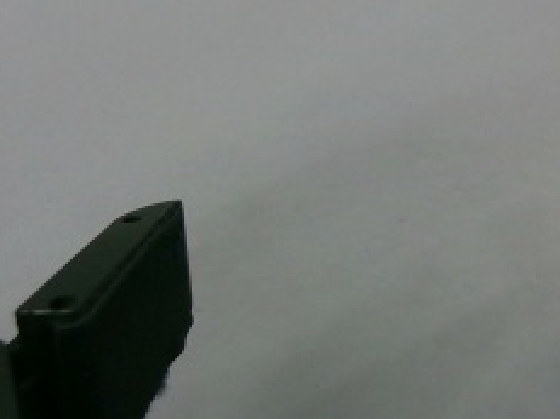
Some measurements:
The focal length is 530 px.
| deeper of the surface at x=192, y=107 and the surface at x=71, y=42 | the surface at x=71, y=42 |
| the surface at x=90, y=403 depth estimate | 67mm |
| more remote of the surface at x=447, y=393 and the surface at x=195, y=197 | the surface at x=195, y=197 |
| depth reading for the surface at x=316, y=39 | 182mm |
